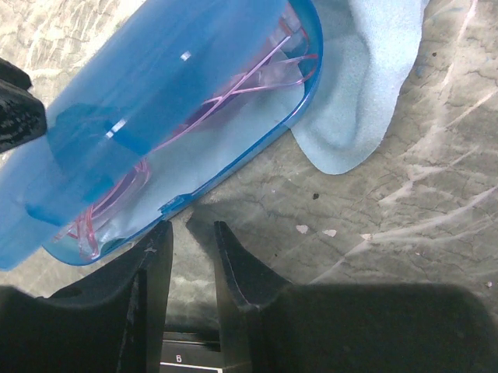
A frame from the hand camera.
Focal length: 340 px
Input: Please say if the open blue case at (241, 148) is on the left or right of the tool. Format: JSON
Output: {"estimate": "right"}
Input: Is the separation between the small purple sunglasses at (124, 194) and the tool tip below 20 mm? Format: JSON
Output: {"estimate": false}
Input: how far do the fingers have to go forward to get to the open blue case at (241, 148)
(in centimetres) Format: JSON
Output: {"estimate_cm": 1.9}
